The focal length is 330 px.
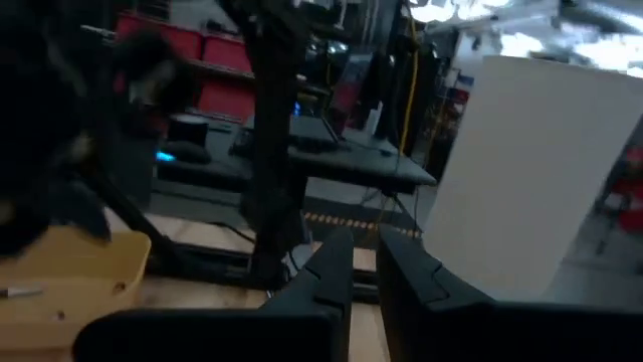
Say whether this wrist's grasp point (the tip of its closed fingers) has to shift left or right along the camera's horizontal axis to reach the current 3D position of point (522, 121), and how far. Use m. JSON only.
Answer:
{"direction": "right", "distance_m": 0.182}

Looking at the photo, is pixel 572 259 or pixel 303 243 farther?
pixel 572 259

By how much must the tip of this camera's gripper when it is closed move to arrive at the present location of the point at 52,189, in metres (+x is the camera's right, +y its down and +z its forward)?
(-0.173, -0.014, 0.085)

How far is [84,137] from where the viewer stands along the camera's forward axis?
22.5cm

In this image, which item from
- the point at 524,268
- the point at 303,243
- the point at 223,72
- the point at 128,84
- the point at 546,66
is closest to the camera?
the point at 128,84

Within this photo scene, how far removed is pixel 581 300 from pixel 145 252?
312.0 centimetres

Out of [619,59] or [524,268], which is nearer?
[524,268]

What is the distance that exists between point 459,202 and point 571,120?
0.435 ft

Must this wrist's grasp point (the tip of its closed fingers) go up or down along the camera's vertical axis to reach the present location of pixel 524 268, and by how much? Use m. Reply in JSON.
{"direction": "down", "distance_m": 0.077}

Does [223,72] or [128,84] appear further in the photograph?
[223,72]

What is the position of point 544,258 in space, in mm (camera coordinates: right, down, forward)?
(241, 85, 358)

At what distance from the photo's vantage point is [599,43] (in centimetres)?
295.2

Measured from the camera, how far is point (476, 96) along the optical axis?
347mm

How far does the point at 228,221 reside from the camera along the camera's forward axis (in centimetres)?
69.6

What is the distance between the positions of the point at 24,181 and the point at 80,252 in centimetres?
31.9

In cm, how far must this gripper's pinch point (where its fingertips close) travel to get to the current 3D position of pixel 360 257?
60.5

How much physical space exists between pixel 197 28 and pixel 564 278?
338.5cm

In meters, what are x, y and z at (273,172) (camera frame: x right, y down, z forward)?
(-0.072, -0.013, 0.472)

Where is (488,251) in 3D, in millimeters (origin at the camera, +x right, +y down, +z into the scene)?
(181, 77, 359)

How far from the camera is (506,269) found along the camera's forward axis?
0.358m

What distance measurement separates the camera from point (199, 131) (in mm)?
888

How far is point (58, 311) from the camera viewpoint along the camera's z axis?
0.397 m

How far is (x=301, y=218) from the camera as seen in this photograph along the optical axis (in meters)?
0.526

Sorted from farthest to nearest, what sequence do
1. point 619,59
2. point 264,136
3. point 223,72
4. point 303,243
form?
point 619,59 > point 223,72 > point 303,243 > point 264,136

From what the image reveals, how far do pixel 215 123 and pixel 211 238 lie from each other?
23.18 inches

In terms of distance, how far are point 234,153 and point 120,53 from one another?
692mm

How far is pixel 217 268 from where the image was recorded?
520 mm
